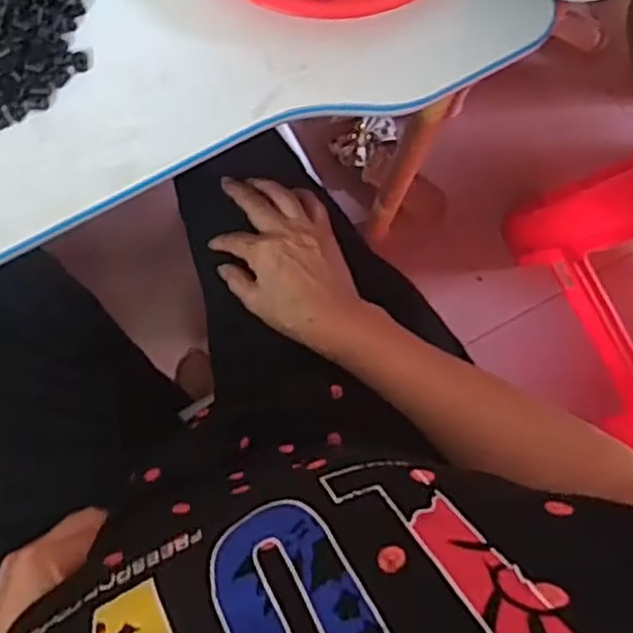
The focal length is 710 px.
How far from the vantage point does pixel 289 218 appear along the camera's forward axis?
56.8 cm

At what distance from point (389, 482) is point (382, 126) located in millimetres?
873

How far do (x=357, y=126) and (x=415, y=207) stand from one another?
6.08 inches

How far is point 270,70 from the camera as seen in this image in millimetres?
491

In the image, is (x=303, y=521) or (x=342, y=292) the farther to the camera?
(x=342, y=292)

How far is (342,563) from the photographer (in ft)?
0.880

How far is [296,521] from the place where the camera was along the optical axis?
0.289 meters

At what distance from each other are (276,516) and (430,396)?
215 mm

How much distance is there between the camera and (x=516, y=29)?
0.501 m

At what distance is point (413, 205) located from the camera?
43.69 inches

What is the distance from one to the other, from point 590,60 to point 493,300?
17.76 inches

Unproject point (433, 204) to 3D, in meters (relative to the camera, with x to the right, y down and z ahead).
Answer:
(0.179, -0.185, 1.126)

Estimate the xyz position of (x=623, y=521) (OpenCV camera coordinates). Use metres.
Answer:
(0.099, 0.062, 0.270)

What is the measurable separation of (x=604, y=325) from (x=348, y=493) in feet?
2.673

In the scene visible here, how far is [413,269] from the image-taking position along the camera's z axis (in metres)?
1.133

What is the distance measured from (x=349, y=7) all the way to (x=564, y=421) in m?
0.308

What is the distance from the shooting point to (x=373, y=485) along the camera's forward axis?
29.5cm

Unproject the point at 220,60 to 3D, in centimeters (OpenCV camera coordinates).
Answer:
(-7.1, -19.0, 49.1)

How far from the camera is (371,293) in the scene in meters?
0.602

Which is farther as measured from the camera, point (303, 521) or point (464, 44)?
point (464, 44)
